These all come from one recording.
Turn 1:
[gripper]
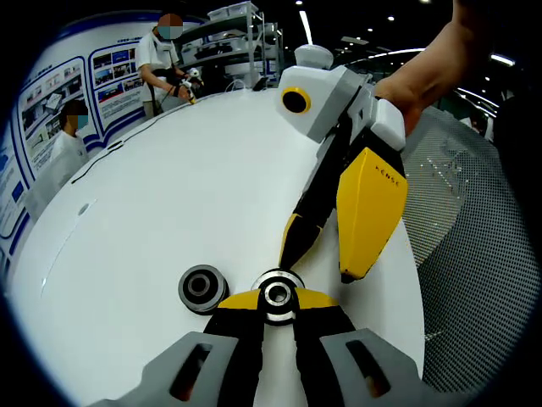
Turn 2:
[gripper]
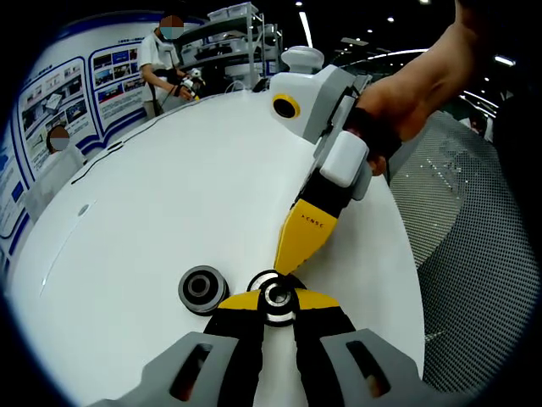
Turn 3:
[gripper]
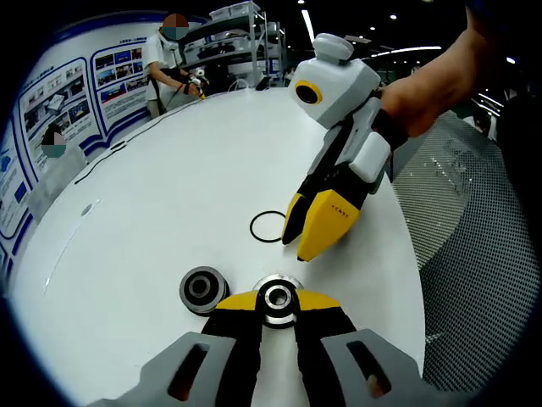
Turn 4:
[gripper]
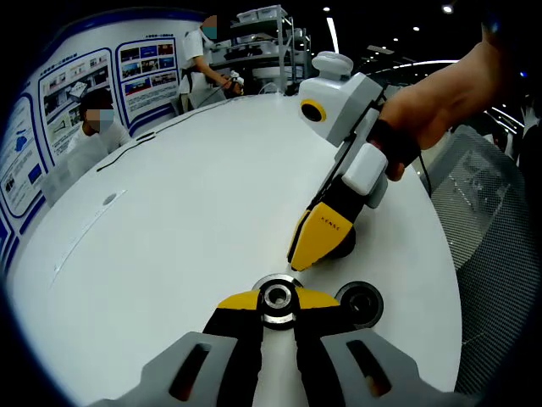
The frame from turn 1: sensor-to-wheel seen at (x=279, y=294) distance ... 4.9 inches
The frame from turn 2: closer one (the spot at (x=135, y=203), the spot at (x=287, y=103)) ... The spot at (x=287, y=103)
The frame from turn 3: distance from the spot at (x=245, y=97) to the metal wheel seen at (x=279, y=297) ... 42.5 inches
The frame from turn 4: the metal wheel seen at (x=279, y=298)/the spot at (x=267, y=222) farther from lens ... The spot at (x=267, y=222)
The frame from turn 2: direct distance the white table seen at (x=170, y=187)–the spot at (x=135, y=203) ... 2.7 inches
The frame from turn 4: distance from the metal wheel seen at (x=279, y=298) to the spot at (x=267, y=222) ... 3.7 inches
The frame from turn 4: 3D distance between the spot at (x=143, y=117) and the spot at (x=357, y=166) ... 94.3 inches
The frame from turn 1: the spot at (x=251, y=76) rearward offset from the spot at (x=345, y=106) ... 62.3 inches
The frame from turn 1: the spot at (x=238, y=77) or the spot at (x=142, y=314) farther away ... The spot at (x=238, y=77)
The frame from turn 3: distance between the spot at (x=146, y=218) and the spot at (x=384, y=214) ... 12.7 inches
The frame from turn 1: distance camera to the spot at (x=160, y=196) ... 9.5 inches
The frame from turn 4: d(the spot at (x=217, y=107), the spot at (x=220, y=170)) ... 35.1 inches
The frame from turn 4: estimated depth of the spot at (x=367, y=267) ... 5.9 inches
